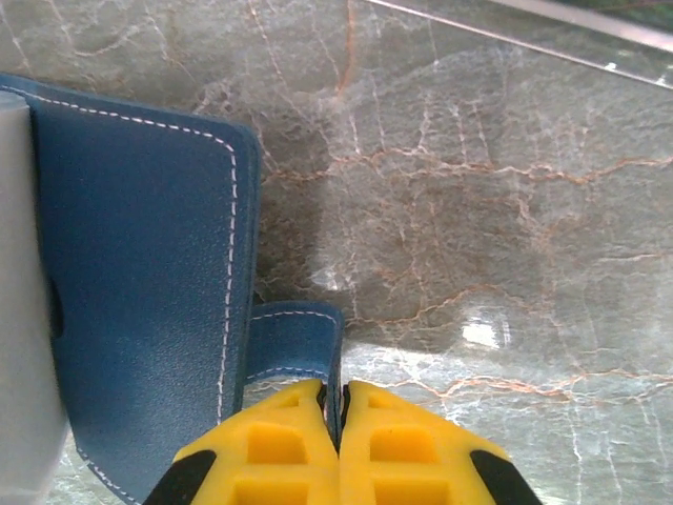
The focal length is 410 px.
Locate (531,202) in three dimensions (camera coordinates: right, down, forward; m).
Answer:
(0.041, -0.010, 0.088)

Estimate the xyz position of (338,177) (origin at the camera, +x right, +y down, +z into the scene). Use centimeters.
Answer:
(-0.1, -1.6, 9.4)

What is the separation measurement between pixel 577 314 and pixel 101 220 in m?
0.105

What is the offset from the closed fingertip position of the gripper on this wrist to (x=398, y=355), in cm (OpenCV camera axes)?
(1.5, -0.7, 1.4)

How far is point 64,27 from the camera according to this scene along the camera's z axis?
95mm

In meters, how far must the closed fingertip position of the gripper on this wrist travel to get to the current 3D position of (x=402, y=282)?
0.031

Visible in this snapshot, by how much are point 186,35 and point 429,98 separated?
0.055 metres

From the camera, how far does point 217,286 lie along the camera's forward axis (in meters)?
0.076

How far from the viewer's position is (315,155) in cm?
9.4

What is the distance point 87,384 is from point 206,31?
0.287 ft

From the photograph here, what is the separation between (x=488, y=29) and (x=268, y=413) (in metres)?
0.083

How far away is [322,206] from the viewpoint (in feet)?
0.320

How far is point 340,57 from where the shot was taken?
0.085 metres

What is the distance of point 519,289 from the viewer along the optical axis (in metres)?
0.095

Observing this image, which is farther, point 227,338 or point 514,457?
point 514,457

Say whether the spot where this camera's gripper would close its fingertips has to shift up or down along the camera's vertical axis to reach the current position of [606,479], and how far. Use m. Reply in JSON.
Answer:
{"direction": "down", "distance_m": 0.026}

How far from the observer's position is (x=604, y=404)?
0.329ft

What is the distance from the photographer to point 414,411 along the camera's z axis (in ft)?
0.248

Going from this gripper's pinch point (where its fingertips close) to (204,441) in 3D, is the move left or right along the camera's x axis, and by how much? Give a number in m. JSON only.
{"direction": "left", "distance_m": 0.023}

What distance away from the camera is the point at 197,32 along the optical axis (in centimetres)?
8.9

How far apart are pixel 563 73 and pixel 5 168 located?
0.364ft

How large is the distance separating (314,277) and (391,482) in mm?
55

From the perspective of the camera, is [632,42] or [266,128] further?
[266,128]

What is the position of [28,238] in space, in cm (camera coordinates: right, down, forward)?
(-6.9, -0.2, 9.0)
